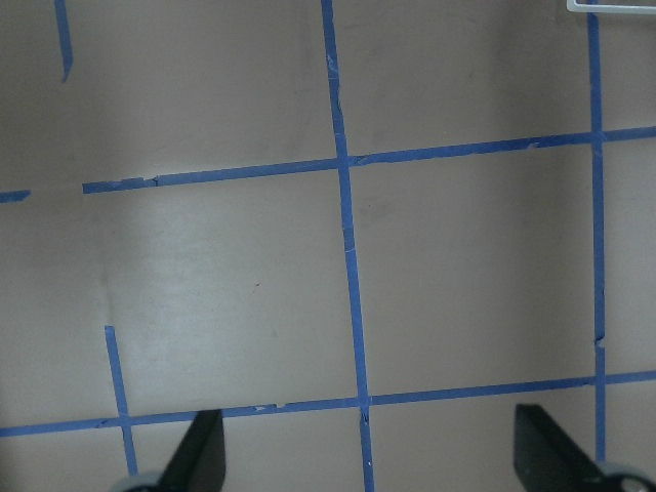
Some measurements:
How far apart are the spot at pixel (40, 108) and the spot at pixel (505, 25) in real space, point to point in centimeters? Format: JSON
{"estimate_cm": 43.7}

What's the depth of the spot at pixel (23, 314) in this frame in centimeters? Format: JSON
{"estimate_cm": 47.5}

what's the real distance the spot at pixel (23, 314) to the spot at pixel (322, 290)
Give it in centimeters. Format: JSON
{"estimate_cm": 30.0}

How far away does the spot at pixel (513, 189) sit from the point where this was shot in centimeters? Format: JSON
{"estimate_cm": 45.1}

Compute the depth of the spot at pixel (40, 108) in camera coordinates. Give it in centimeters. Format: JSON
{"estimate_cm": 44.6}

